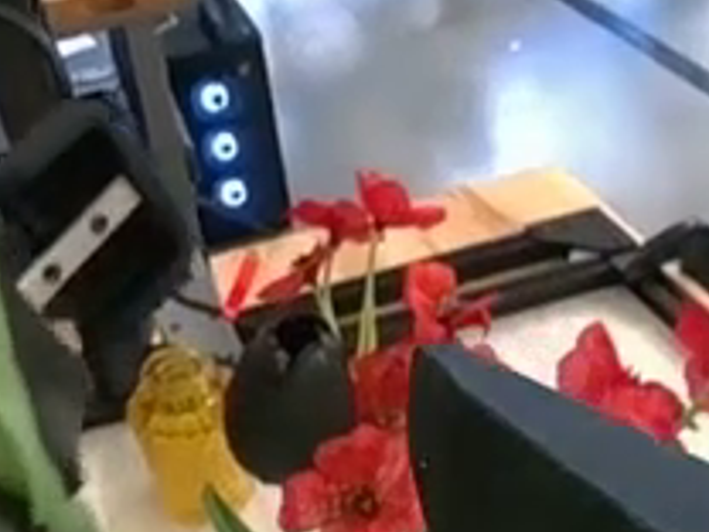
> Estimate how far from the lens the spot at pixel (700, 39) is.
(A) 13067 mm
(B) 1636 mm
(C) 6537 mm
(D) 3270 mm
D
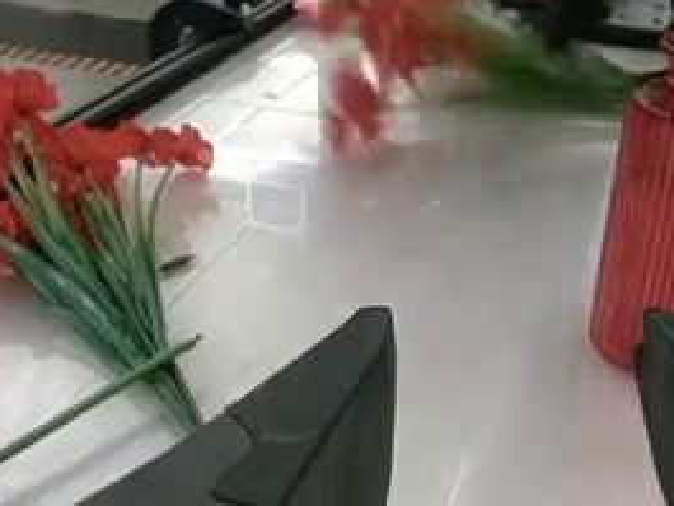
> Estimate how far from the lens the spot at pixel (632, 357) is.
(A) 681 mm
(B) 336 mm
B
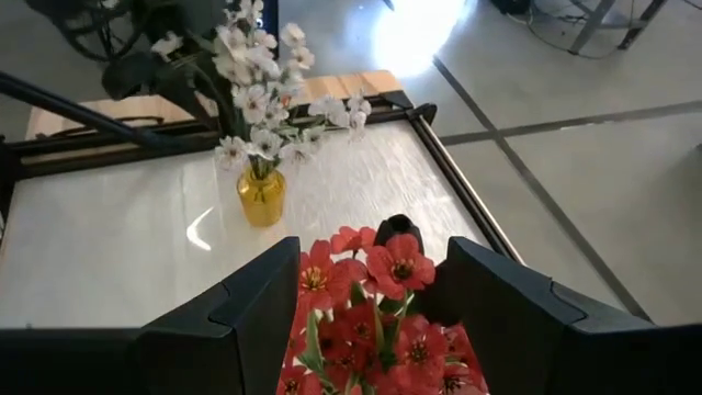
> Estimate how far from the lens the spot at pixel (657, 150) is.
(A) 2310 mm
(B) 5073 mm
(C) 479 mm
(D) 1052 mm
A
